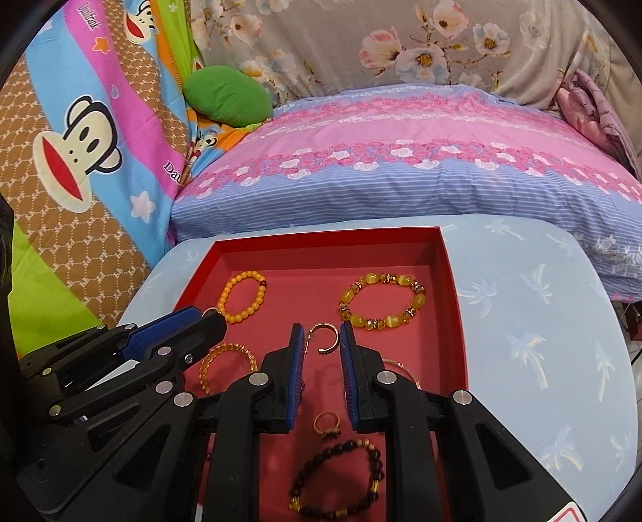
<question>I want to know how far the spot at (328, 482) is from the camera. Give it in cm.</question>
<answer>I'd estimate 12.3 cm.</answer>
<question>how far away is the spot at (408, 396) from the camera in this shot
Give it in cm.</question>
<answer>Around 6.8 cm.</answer>
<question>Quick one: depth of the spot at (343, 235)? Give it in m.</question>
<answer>0.228 m.</answer>
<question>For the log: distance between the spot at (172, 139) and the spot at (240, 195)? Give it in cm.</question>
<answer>It comes to 31.0 cm.</answer>
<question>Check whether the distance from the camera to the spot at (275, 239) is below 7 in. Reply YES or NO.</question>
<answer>NO</answer>
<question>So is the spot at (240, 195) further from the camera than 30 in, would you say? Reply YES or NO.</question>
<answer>NO</answer>
